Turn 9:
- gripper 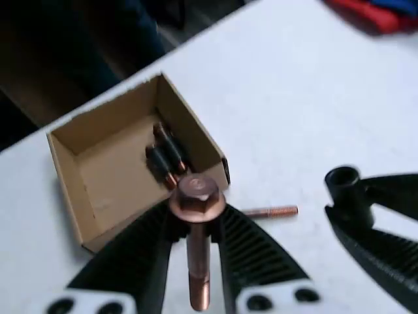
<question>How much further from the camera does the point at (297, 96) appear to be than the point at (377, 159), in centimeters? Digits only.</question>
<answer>6.1</answer>
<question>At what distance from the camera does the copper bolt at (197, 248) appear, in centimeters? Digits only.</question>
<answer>12.7</answer>
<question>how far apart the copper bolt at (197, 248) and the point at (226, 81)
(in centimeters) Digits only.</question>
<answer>31.4</answer>
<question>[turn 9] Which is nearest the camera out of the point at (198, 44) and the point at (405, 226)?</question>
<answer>point at (405, 226)</answer>
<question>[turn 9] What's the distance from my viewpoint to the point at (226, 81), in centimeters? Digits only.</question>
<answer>40.5</answer>
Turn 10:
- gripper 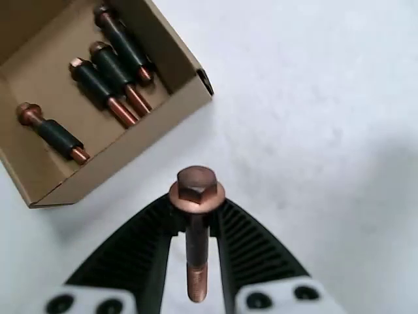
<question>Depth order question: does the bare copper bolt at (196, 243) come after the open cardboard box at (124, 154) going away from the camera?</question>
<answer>no</answer>
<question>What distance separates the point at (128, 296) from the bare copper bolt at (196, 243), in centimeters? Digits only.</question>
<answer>5.7</answer>
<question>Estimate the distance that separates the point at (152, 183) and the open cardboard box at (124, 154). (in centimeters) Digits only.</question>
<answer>3.5</answer>
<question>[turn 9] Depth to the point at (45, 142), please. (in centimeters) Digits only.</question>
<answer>40.5</answer>
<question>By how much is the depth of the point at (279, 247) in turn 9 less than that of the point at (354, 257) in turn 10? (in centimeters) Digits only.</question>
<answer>11.2</answer>
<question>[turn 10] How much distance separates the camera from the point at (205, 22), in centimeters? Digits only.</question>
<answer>24.6</answer>
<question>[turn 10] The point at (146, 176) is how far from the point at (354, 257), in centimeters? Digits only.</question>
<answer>16.8</answer>
